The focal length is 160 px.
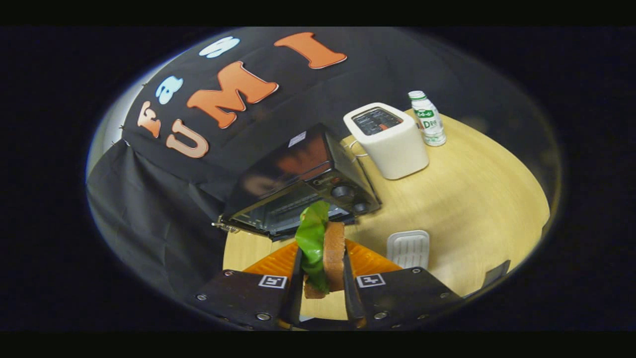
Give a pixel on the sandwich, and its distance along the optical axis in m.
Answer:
(328, 255), 0.106 m

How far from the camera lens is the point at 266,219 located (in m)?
0.484

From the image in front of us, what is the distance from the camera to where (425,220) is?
0.261 meters

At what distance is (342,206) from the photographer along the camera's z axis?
284mm

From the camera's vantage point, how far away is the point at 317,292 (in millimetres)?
101

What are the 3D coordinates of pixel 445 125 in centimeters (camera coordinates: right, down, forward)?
(33.5, -18.9, 32.0)

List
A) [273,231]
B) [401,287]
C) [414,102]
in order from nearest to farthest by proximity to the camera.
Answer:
[401,287], [414,102], [273,231]

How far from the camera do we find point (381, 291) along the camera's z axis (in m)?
0.057

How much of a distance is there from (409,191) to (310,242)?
10.98 inches

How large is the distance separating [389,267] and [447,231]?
230 mm

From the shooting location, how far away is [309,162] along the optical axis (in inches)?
9.78

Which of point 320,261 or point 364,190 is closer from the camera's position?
point 320,261

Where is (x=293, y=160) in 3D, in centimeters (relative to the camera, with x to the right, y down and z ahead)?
(-5.2, -5.3, 29.1)

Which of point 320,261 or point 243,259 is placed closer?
point 320,261

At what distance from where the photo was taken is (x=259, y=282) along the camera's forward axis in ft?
0.210

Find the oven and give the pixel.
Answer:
(303,186)

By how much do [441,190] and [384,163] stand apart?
0.138 metres

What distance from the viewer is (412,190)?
1.012ft

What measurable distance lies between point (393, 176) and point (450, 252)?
0.220 m
